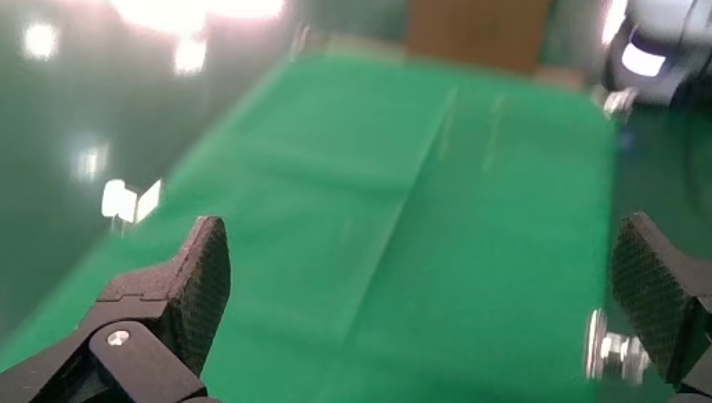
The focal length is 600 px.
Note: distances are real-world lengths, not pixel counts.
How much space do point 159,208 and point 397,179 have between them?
0.29 meters

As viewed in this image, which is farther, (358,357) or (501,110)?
(501,110)

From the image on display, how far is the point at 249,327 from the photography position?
60.0 centimetres

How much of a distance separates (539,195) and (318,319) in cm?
34.4

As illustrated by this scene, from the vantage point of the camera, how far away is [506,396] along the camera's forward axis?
56.1 cm

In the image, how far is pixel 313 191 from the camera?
75.3 centimetres

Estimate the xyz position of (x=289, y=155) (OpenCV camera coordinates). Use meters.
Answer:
(-0.087, -0.060, 0.800)

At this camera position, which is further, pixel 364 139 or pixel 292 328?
pixel 364 139

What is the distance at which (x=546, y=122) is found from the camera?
0.89 metres

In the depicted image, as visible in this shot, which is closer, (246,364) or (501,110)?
(246,364)

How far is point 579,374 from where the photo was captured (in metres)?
0.58

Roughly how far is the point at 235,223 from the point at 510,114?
45.0 cm

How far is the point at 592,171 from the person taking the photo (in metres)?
0.81

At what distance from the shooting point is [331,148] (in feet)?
2.68

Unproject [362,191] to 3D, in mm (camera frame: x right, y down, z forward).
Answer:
(9, -12, 759)

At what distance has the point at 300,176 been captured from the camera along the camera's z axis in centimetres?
77.1

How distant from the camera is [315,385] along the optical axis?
0.56 m

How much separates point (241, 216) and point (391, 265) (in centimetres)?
18.7

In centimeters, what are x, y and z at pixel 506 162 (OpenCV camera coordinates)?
(20.7, -5.3, 81.7)

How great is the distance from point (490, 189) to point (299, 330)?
0.32 metres
